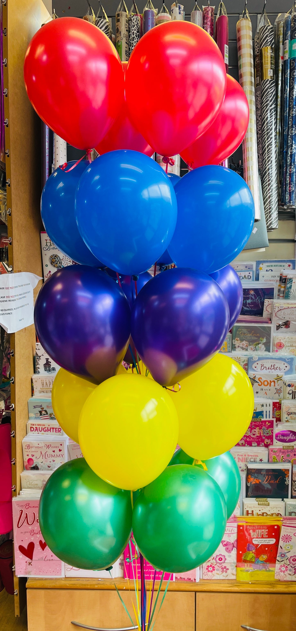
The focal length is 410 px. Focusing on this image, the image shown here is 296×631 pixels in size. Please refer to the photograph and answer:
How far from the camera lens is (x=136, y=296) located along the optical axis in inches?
30.5

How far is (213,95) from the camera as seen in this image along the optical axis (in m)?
0.69

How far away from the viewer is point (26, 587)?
1731 millimetres

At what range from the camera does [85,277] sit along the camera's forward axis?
0.73m

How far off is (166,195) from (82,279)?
206mm

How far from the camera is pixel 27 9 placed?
62.7 inches

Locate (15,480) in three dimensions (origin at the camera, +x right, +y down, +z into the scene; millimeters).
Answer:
(-537, 668, 1650)

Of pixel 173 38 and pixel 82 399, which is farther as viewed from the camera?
pixel 82 399

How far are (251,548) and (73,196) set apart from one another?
1.56 meters

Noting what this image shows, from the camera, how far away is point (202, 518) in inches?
29.5

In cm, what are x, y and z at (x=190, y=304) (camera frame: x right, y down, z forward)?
(7, -2, 67)

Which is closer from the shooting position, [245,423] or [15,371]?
[245,423]

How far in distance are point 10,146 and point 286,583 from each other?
6.64ft

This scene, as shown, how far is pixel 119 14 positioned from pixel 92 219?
4.37 ft

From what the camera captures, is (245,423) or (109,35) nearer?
(245,423)

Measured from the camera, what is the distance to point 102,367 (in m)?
0.74

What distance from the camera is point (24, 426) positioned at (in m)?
1.71

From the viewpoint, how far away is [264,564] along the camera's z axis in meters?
1.66

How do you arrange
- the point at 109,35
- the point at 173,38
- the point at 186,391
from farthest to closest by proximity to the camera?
the point at 109,35 → the point at 186,391 → the point at 173,38

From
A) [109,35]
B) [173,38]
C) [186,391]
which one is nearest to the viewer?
[173,38]

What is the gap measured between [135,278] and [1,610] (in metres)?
1.80

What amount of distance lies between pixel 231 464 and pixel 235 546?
881mm

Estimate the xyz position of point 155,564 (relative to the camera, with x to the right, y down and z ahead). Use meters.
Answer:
(0.01, 0.47, 0.77)
